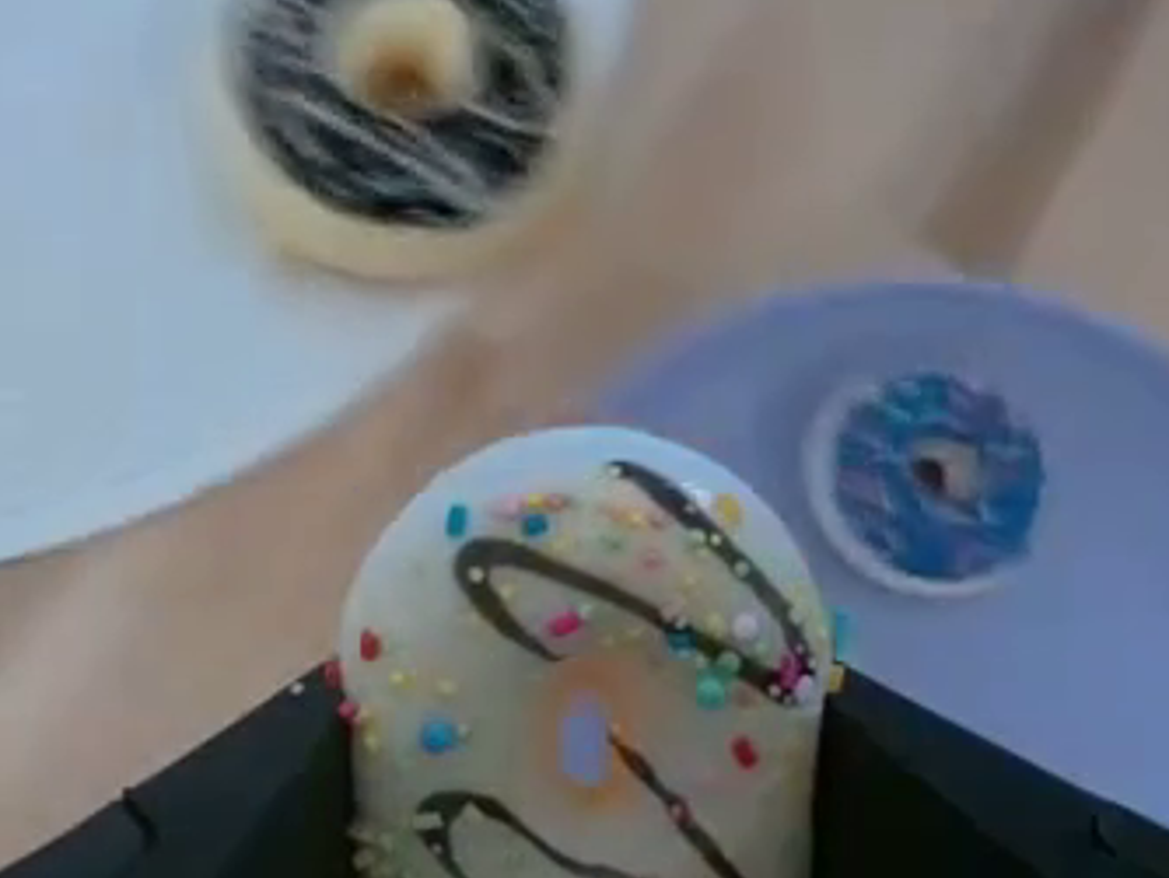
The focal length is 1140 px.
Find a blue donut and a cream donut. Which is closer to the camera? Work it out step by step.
Blue donut: pixel (929, 473), depth ≈ 23.1 cm
Cream donut: pixel (586, 627), depth ≈ 9.0 cm
Comparison: 9.0 < 23.1
Answer: cream donut
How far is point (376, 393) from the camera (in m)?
0.245
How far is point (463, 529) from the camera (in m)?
0.092
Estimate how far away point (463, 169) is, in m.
0.225
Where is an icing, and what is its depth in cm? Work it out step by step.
Location: (414, 173)
Endpoints: (236, 66), (568, 66)
Span in pixels = 568 - 236 = 332 px
Real span ≈ 6.8 cm
Depth = focal length · real span / span in pixels = 1140 · 6.8 / 332 = 23.3 cm
